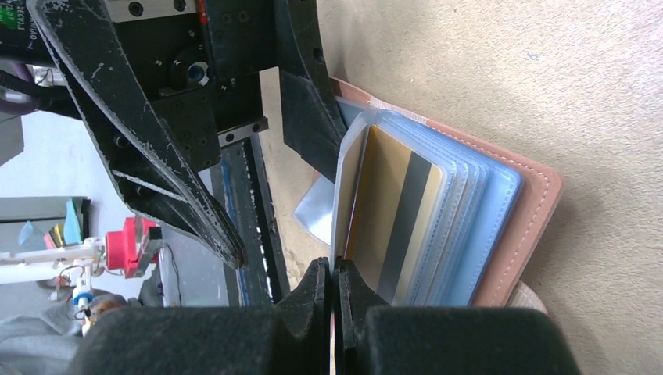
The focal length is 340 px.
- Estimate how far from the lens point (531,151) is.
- Measured from the camera, point (531,151) is 13.0 cm away.
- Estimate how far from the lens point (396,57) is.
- Measured from the camera, point (396,57) is 18.6 cm away.
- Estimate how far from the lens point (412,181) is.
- Measured from the camera, point (412,181) is 11.9 cm away.
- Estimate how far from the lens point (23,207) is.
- Measured from the camera, point (23,207) is 239.0 cm away.
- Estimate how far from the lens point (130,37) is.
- Measured from the camera, point (130,37) is 14.8 cm away.
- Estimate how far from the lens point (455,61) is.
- Measured from the camera, point (455,61) is 15.6 cm away.
